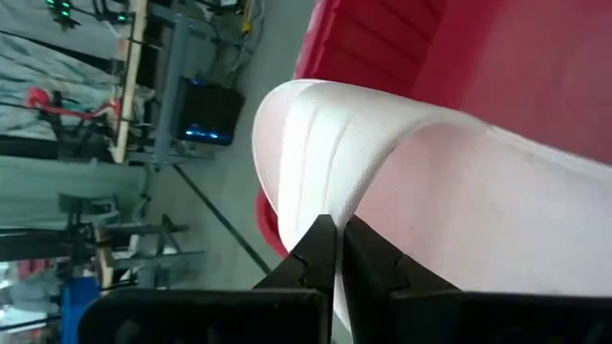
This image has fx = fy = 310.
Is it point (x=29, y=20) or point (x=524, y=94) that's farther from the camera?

Point (x=29, y=20).

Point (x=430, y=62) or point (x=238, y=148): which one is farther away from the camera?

Point (x=238, y=148).

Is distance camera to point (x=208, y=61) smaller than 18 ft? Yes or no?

Yes.

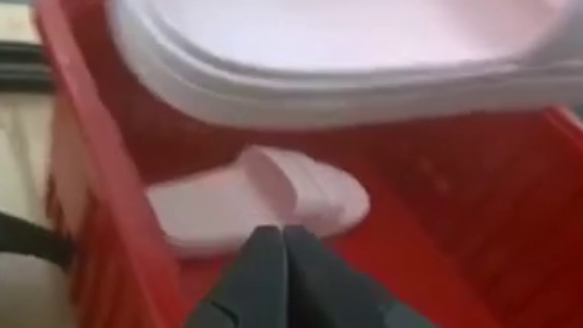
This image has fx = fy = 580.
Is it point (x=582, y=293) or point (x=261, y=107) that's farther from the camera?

Point (x=582, y=293).

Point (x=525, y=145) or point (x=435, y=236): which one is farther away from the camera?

Point (x=435, y=236).

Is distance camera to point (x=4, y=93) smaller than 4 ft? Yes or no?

Yes.

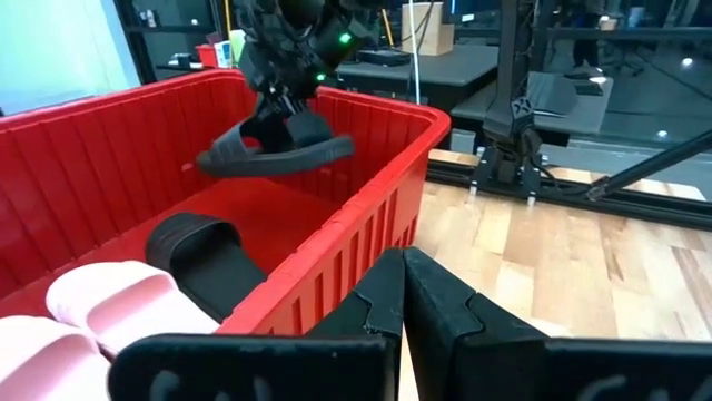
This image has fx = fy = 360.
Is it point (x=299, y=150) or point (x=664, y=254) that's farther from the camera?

Point (x=664, y=254).

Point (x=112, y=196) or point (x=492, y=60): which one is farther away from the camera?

Point (x=492, y=60).

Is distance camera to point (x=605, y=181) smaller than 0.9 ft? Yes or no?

No.

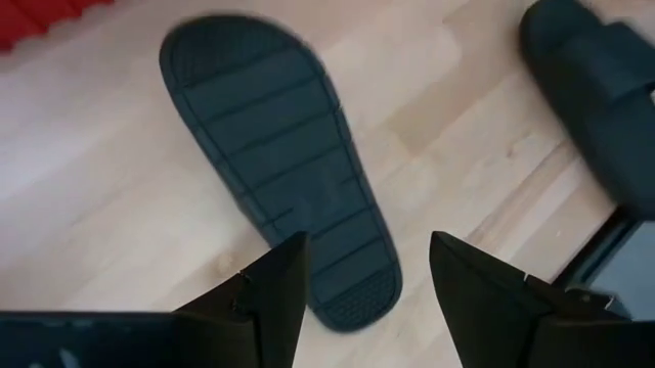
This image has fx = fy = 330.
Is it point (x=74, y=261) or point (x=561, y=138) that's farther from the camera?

Point (x=561, y=138).

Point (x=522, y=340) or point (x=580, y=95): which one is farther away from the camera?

Point (x=580, y=95).

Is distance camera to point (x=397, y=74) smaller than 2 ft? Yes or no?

Yes.

